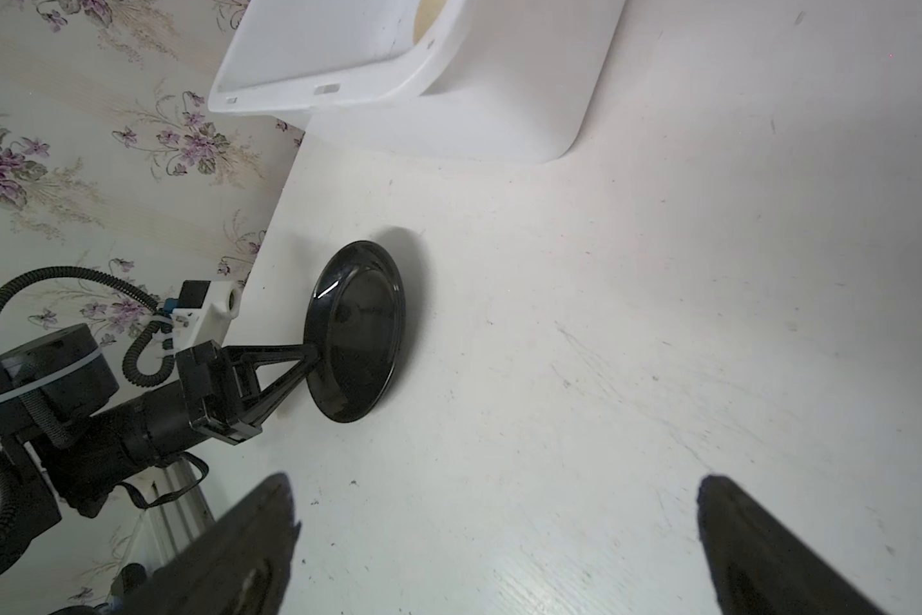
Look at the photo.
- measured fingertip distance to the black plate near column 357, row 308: 34.8cm
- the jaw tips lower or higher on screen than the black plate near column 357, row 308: lower
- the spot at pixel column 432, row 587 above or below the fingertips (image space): below
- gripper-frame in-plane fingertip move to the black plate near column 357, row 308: left by 12.6cm; down by 14.8cm
